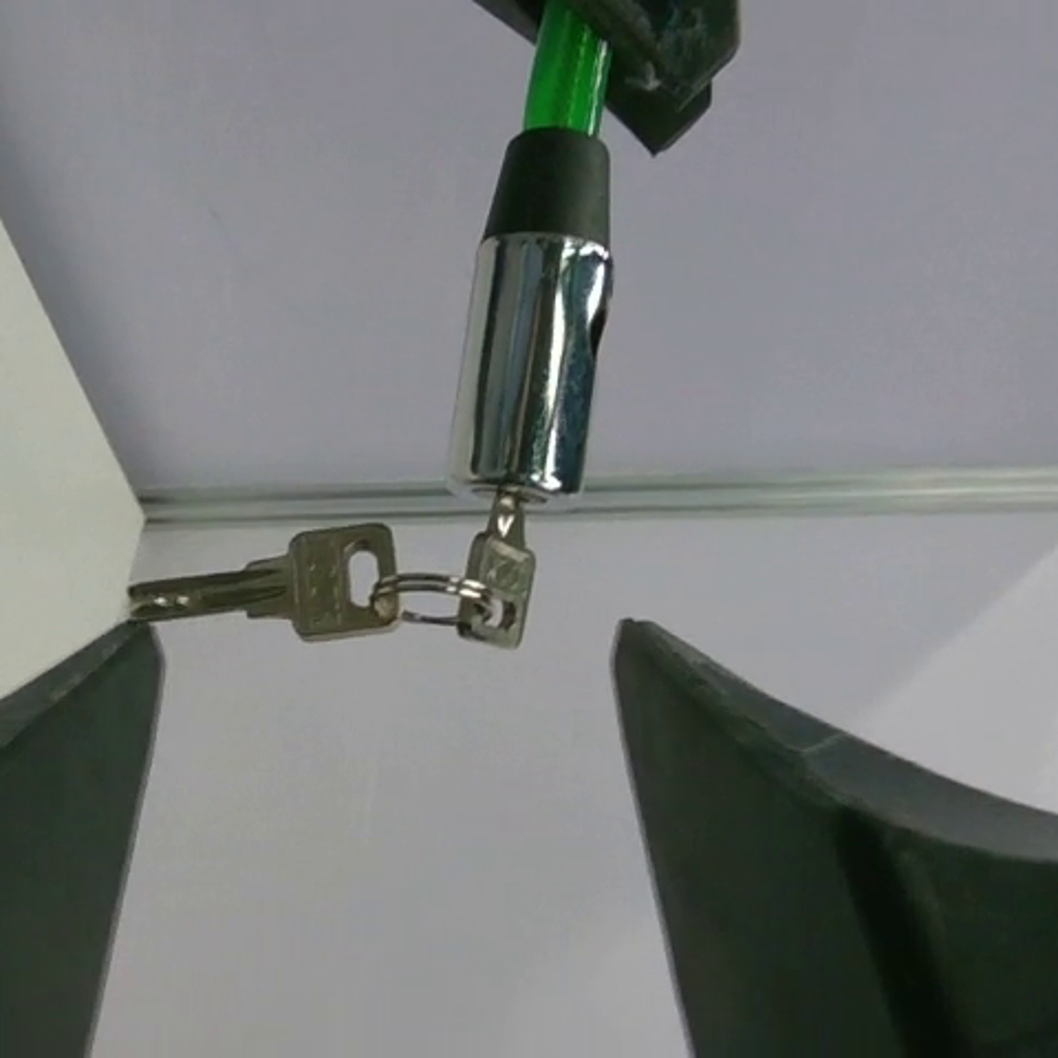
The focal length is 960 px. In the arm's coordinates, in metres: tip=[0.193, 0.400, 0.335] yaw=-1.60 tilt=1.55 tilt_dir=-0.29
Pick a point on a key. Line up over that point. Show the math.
Key: at (294, 585)
Where the gripper would land: (386, 639)
Error right in the picture ≈ -0.012 m
Error up in the picture ≈ 0.006 m
Picture right, in the arm's axes = (cos(yaw), sin(yaw)) = (cos(-1.60), sin(-1.60)) = (-0.029, -1.000)
Picture up, in the arm's axes = (-sin(yaw), cos(yaw)) = (1.000, -0.029)
Move = error right * picture right + error up * picture up = -0.012 * (-0.029, -1.000) + 0.006 * (1.000, -0.029) = (0.006, 0.012) m
Goal = tip + move = (0.193, 0.400) + (0.006, 0.012) = (0.199, 0.412) m
Length of the move = sqrt(0.006^2 + 0.012^2) = 0.013 m
Lined up before moving (within 0.02 m)? 0.013 < 0.02, so yes
